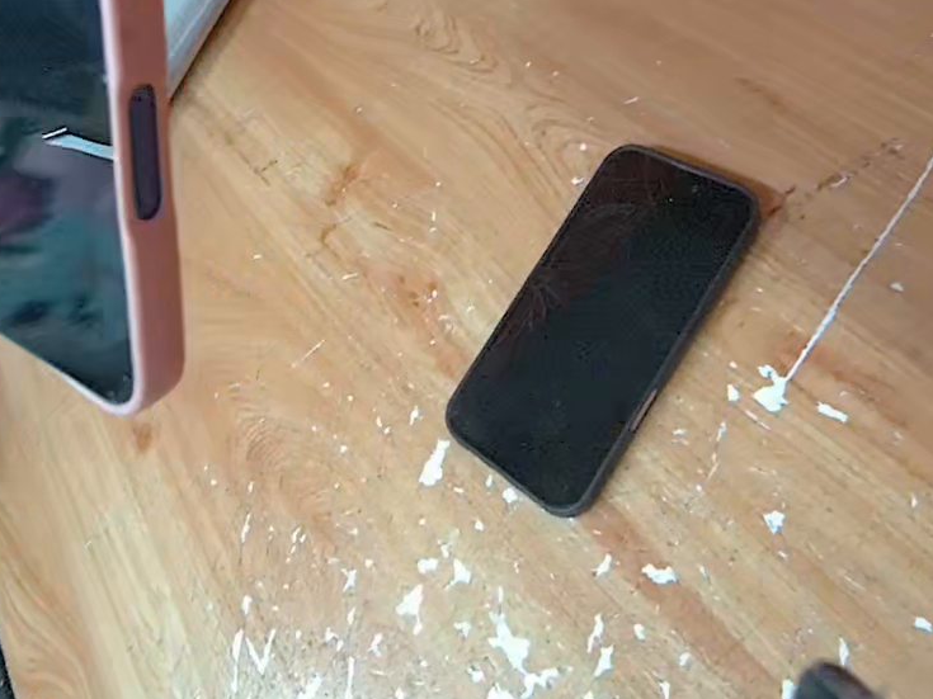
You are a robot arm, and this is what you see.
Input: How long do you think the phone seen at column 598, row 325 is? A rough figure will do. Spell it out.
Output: fifteen centimetres
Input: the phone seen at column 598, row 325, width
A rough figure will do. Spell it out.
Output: seven centimetres
